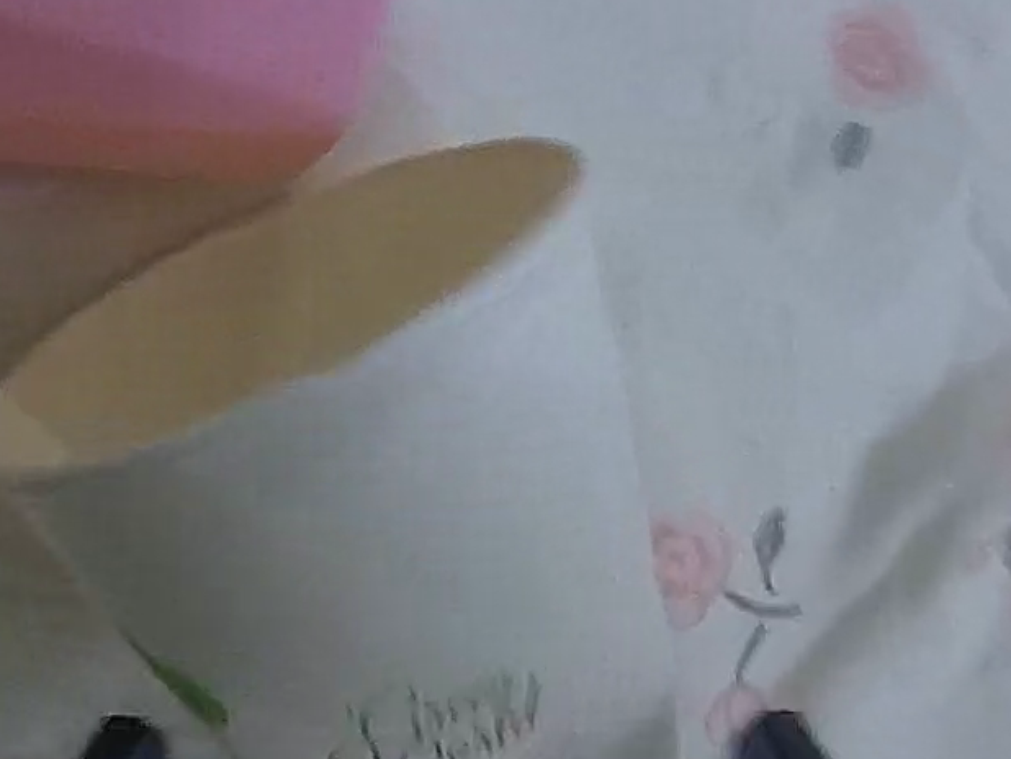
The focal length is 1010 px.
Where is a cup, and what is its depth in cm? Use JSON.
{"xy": [332, 457], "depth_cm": 7.5}
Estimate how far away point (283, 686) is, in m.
0.089
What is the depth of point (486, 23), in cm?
13.8
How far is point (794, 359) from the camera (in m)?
0.162
